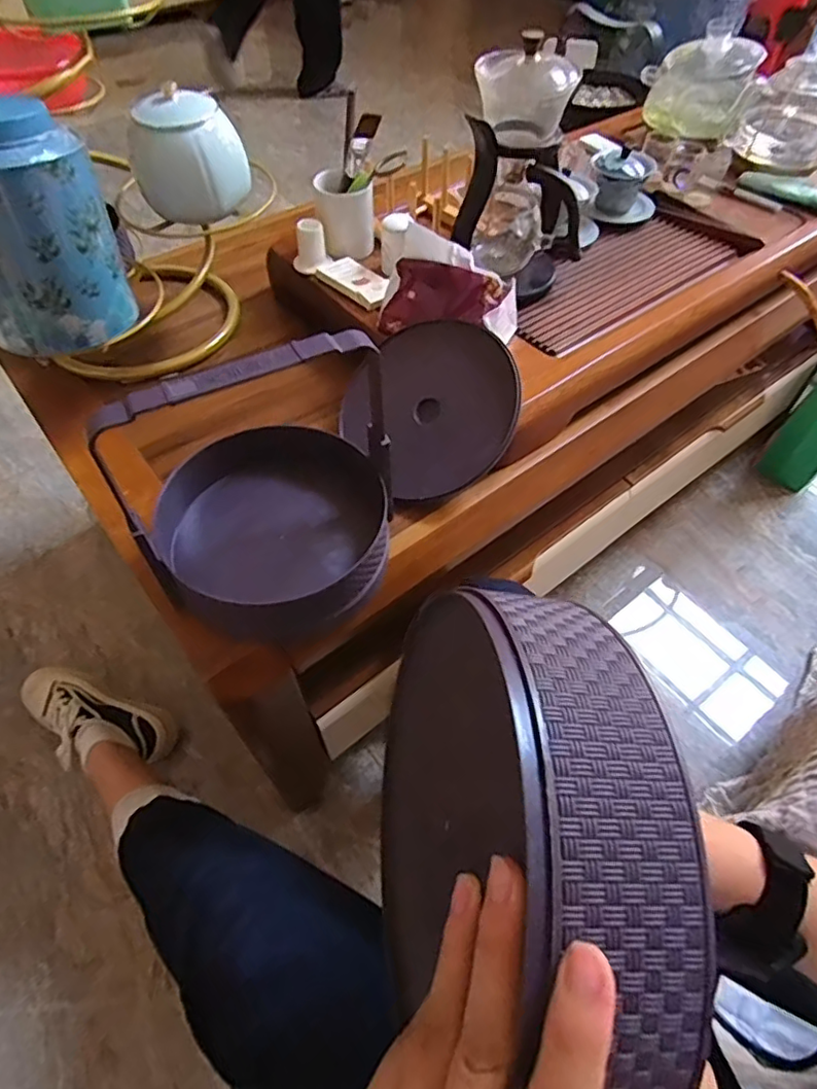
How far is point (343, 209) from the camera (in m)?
0.76
